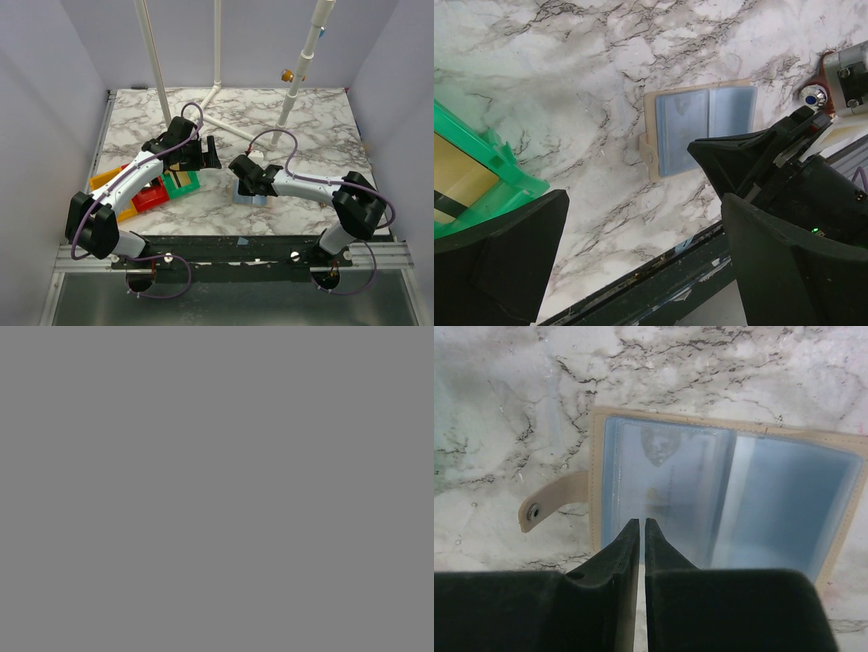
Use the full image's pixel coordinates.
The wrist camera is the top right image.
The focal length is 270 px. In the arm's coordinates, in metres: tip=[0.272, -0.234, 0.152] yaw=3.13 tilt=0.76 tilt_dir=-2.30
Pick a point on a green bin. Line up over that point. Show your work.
Green bin: at (475, 170)
Where the gripper would land: (573, 147)
Gap right in the picture: about -0.084 m
Gap up in the picture: about -0.006 m
Picture right, in the arm's axes = (cos(yaw), sin(yaw)) = (cos(3.13), sin(3.13)) = (-1.000, 0.012)
Picture up, in the arm's axes = (-sin(yaw), cos(yaw)) = (-0.012, -1.000)
Move = gap right * picture right + gap up * picture up = -0.084 * (-1.000, 0.012) + (-0.006) * (-0.012, -1.000) = (0.084, 0.005) m
New position = tip + move = (0.272, -0.234) + (0.084, 0.005) = (0.356, -0.229) m
Length of the move = sqrt(0.084^2 + 0.005^2) = 0.084 m
Lined up to begin with (within 0.02 m)? 0.084 >= 0.02, so no
